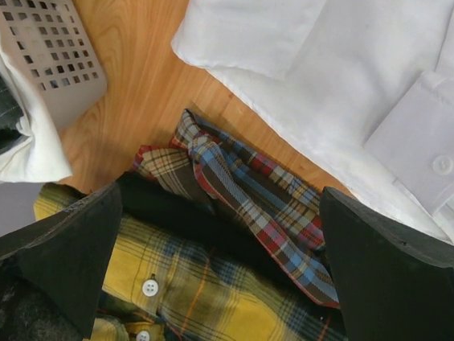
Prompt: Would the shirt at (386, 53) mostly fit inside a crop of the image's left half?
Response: No

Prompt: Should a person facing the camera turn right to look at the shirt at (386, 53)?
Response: No

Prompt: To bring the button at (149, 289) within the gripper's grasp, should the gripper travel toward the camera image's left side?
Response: Yes

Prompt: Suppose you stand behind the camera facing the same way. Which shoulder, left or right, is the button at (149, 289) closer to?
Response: Left

